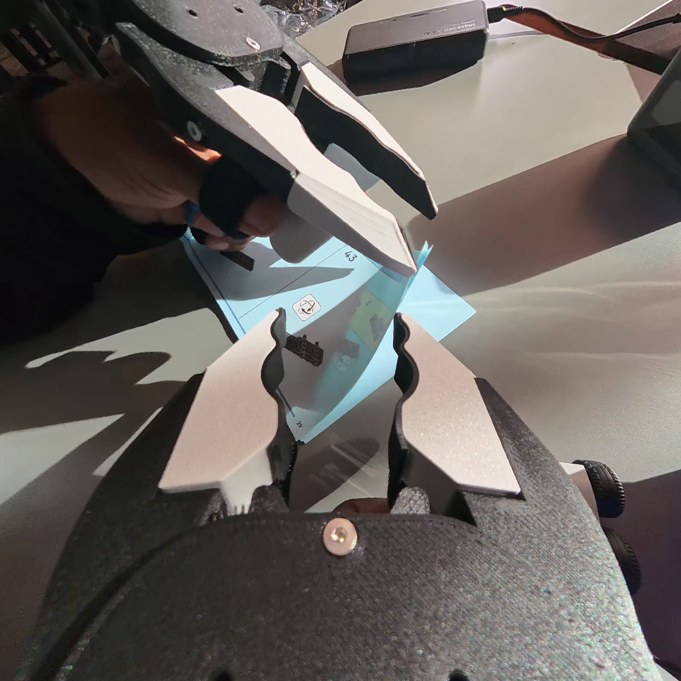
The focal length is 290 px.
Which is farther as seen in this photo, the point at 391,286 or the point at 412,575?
the point at 391,286

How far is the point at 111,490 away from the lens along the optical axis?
2.37 inches

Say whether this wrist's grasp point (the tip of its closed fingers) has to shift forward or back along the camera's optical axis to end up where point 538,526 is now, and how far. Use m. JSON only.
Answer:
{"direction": "back", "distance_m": 0.096}

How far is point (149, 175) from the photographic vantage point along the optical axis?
136 mm

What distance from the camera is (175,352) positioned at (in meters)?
0.202

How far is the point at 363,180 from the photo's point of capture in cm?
17.2

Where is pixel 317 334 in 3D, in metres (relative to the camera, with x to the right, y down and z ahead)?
(-0.015, -0.004, 0.185)

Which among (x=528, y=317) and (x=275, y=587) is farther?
(x=528, y=317)

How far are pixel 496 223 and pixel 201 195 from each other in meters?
0.180

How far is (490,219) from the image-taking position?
0.194m

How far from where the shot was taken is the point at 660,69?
217 millimetres

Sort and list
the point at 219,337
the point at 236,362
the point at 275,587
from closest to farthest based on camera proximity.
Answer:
1. the point at 275,587
2. the point at 236,362
3. the point at 219,337

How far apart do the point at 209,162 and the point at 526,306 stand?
0.596ft

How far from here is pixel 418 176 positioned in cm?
15.8

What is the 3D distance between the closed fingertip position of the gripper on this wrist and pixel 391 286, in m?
0.052

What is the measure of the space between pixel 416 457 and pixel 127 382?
21.1cm

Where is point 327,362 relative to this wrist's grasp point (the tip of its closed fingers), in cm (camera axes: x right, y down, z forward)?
(-0.6, 2.8, 2.3)

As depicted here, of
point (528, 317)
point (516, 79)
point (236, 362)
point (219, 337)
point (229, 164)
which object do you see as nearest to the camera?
point (236, 362)

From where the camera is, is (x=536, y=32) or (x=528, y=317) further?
(x=536, y=32)

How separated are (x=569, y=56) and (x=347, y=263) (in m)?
0.268

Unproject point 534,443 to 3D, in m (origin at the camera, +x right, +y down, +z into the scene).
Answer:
(0.049, 0.026, 0.072)

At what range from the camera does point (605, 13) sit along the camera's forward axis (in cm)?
25.4

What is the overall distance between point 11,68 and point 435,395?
381.3 centimetres

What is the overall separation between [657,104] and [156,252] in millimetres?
365

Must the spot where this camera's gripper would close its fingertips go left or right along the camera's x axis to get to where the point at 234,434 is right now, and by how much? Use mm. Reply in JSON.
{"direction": "left", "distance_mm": 26}

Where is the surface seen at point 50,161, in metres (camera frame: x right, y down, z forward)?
(-0.146, -0.090, 0.144)

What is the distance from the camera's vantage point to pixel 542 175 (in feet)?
0.655
